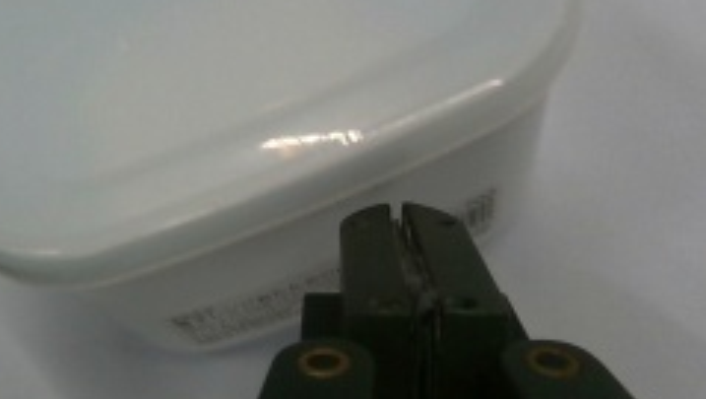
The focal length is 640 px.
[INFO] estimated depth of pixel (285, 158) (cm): 10.2
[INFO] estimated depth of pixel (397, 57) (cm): 10.7
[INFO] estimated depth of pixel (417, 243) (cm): 9.2
